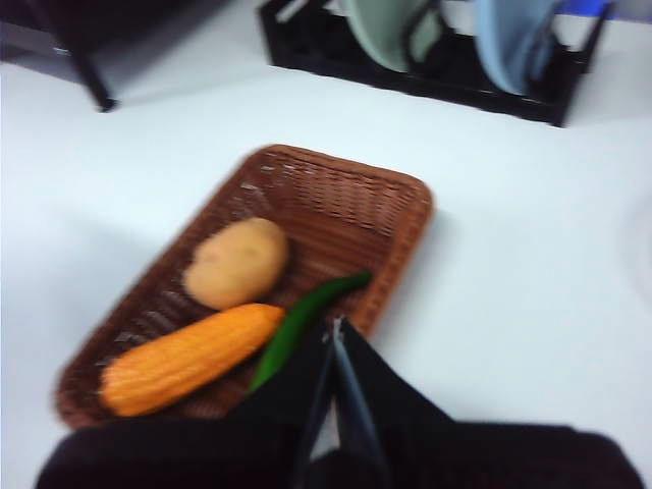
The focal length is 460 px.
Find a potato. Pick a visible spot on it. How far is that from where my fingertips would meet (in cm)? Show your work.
Where the fingertips would meet: pixel (337, 353), depth ≈ 12.3 cm
Potato: pixel (238, 264), depth ≈ 37.0 cm
Ahead = object depth - fingertip depth = 37.0 - 12.3 = 24.7 cm
Right of the fingertips ≈ -7.8 cm
Down from the fingertips ≈ -1.3 cm
Straight-line distance = √(ahead² + right² + down²) = √(24.7² + (-7.8)² + (-1.3)²) = 25.9 cm
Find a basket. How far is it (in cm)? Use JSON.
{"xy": [351, 216], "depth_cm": 44.6}
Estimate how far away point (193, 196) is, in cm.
52.4
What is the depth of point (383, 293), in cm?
33.9
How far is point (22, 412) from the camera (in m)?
0.389
